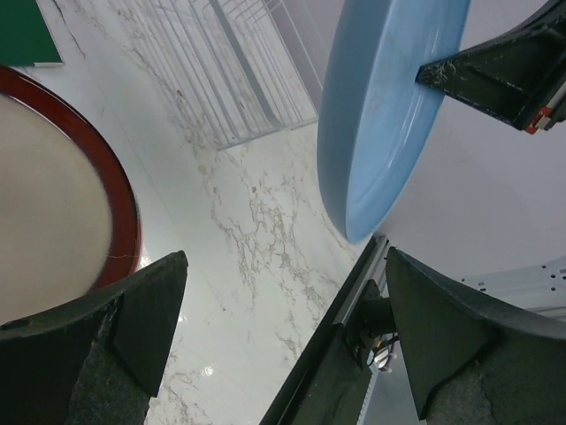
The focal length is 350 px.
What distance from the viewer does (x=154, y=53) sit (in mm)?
438

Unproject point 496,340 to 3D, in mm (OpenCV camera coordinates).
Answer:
(42, 25, 69)

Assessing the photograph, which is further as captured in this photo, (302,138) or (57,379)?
(302,138)

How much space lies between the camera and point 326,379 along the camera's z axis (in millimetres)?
495

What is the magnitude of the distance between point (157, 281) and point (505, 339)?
0.100 metres

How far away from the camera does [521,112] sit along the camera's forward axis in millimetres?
254

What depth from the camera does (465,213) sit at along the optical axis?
79.4 centimetres

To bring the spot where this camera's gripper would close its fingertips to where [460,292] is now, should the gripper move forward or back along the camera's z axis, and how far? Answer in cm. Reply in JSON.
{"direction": "back", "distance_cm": 5.6}

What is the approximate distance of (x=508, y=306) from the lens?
8.4 cm

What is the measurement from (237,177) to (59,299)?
29.2 centimetres

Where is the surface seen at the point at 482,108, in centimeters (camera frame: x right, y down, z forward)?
(15.0, -8.1, 26.4)

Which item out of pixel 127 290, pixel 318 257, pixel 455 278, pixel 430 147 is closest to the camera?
pixel 127 290

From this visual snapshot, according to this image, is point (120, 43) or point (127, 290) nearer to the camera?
point (127, 290)

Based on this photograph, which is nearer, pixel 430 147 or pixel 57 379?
pixel 57 379

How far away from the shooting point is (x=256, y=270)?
0.459m

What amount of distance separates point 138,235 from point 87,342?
0.735 feet

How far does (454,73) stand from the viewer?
0.848 ft

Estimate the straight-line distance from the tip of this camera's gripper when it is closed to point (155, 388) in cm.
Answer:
6.8

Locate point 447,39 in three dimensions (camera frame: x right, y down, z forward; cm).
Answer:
(12.0, -13.2, 26.0)

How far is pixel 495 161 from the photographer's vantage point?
2.403 ft

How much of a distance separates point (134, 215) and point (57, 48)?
19.3cm

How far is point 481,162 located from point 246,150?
0.529m

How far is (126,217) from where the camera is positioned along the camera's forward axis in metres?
0.284

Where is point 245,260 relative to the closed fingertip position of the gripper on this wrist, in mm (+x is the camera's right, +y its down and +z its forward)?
(-53, 42, 299)

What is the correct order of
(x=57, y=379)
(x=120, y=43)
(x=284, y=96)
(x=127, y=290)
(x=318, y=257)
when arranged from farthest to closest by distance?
(x=284, y=96), (x=318, y=257), (x=120, y=43), (x=127, y=290), (x=57, y=379)

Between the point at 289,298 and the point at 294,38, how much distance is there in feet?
2.088

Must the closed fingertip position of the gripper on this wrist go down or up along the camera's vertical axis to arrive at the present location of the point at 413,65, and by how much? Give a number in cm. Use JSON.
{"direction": "up", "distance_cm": 12.8}
